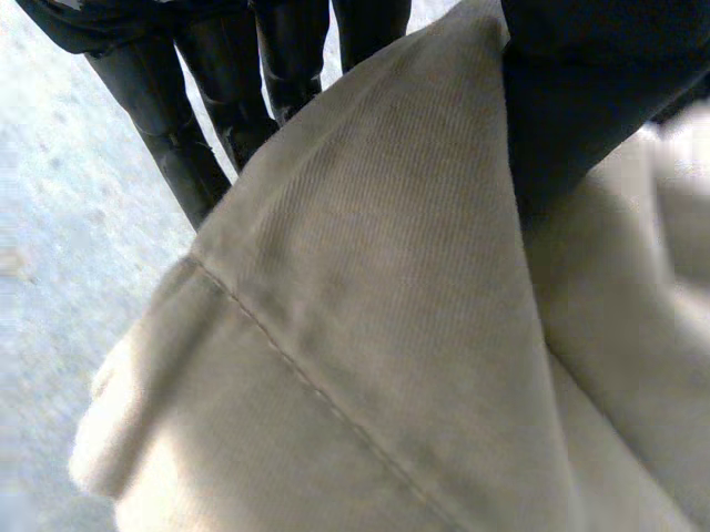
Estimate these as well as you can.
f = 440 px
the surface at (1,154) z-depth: 22 in
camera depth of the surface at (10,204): 22 in
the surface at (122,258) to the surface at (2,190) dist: 6 in
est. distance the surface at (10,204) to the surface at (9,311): 5 in
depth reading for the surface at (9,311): 22 in
